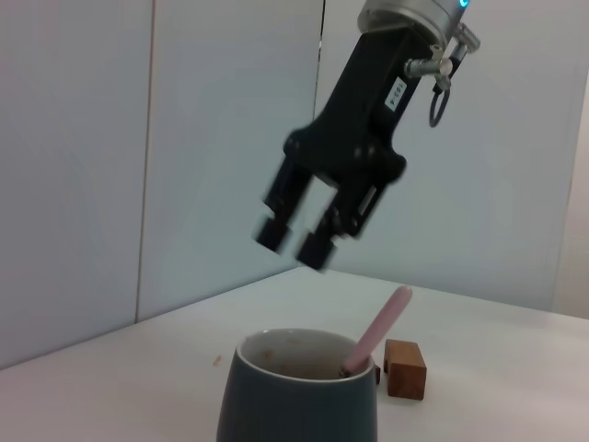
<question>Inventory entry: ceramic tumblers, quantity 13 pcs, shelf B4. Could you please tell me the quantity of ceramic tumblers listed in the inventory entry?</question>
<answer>The entry lists 13 pcs of ceramic tumblers.</answer>
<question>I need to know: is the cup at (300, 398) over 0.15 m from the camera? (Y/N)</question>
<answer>Y</answer>
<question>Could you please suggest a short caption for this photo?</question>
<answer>Robot gripper above a tabletop</answer>
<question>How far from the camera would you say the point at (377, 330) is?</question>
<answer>0.335 m</answer>
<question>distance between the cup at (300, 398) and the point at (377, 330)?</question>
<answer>0.077 m</answer>
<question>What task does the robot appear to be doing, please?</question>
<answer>Possibly reaching toward a cup</answer>
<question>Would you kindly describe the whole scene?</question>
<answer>A black robot gripper hangs over a white table, blurred at its fingertips. Below it is a dark grey-green cup with a pink stick-like object leaning out of it, and a small brown block sits nearby. Pale panels stand behind the table.</answer>
